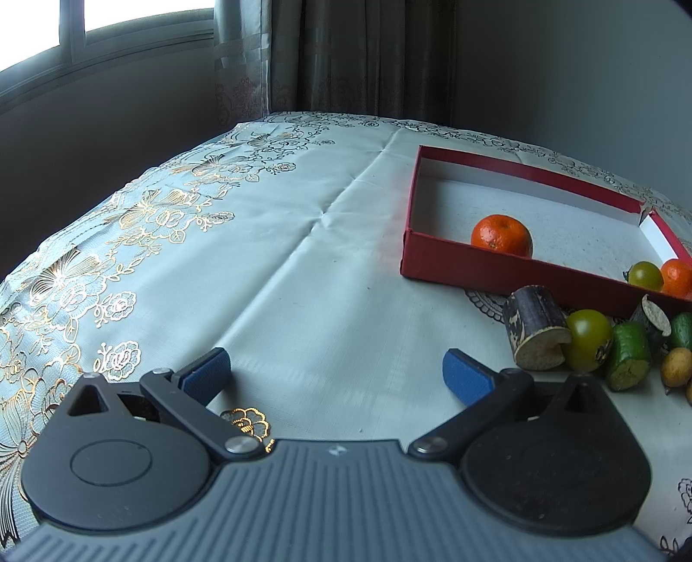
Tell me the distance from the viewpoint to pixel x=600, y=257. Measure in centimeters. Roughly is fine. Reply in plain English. Maybe 23 cm.
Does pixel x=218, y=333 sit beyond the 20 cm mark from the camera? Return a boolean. False
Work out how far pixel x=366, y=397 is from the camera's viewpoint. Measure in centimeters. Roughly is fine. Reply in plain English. About 14 cm.
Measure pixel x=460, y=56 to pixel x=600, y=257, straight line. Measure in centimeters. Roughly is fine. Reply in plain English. My estimate is 119 cm.
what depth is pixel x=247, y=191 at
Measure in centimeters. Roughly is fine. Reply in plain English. 31 cm.
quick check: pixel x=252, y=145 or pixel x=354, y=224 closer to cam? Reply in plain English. Pixel x=354, y=224, by the look of it.
